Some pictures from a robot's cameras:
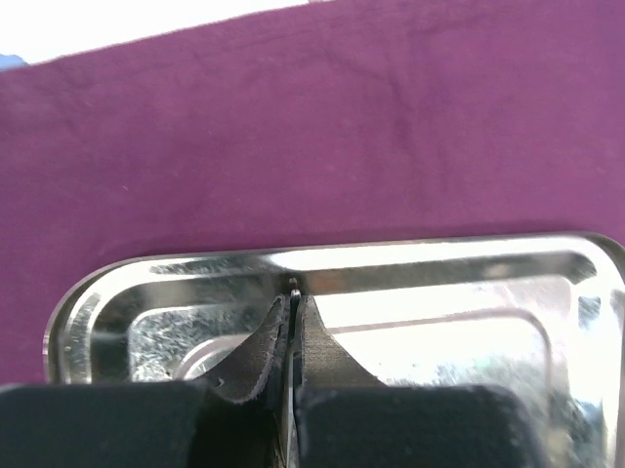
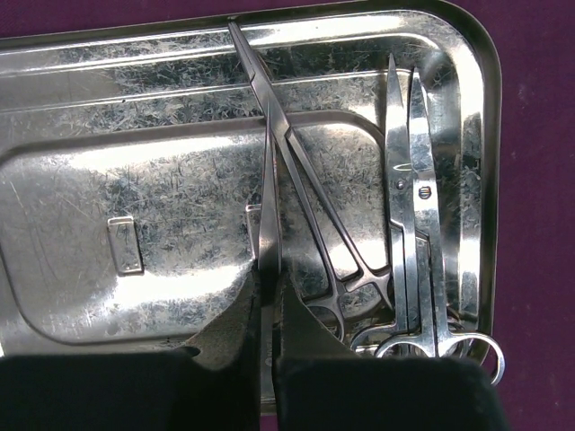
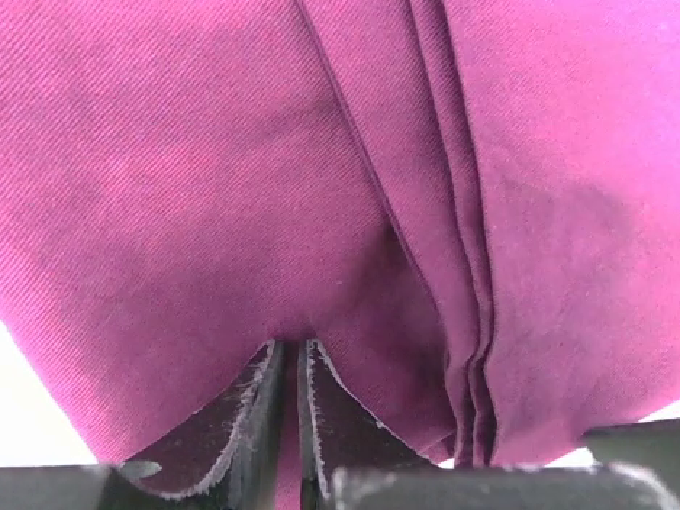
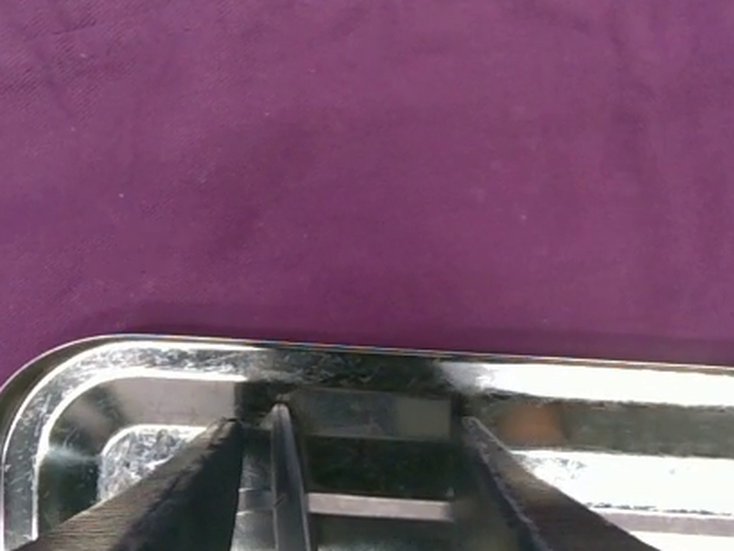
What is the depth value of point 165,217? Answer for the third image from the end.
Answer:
About 0.146 m.
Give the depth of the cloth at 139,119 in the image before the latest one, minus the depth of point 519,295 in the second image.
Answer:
-0.043 m.
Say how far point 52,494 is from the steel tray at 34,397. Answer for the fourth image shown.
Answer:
About 0.022 m.
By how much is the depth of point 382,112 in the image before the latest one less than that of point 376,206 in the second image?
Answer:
0.021 m.
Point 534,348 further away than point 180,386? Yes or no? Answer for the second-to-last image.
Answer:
Yes.
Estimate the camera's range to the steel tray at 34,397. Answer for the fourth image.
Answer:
About 0.153 m.
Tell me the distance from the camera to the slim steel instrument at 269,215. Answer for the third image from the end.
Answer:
About 0.141 m.
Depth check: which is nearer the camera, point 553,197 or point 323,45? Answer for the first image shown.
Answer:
Point 323,45.
